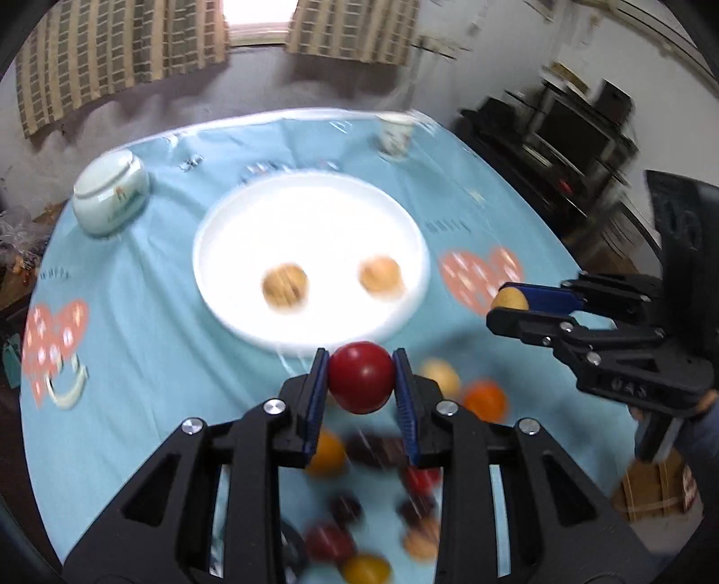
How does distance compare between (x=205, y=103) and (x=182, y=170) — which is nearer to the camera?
(x=182, y=170)

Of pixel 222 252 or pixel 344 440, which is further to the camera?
pixel 222 252

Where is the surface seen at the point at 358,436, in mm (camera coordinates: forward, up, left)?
(208, -128, 1)

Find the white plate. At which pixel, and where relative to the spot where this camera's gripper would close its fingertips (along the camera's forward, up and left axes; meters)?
(234, 287), offset (0.133, 0.032, 0.128)

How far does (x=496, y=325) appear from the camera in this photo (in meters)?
0.14

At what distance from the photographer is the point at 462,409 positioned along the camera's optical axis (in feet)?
0.25

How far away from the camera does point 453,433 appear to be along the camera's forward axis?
2.63 inches

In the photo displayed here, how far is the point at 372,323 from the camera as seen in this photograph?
26.4 cm

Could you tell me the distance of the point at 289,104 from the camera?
88.8 cm

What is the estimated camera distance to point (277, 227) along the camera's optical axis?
32.3 cm

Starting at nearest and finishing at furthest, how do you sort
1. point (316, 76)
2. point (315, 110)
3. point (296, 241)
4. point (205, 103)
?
point (296, 241) → point (315, 110) → point (205, 103) → point (316, 76)

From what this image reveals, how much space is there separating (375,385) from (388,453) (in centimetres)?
13.0

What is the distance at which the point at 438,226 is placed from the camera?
385 mm

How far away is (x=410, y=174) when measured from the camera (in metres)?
0.45

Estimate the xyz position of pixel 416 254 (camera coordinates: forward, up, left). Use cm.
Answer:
(30.4, 3.4, -6.4)

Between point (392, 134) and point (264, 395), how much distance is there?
44.3 centimetres

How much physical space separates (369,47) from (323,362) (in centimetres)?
96.5

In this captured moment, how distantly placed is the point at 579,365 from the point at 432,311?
0.678ft
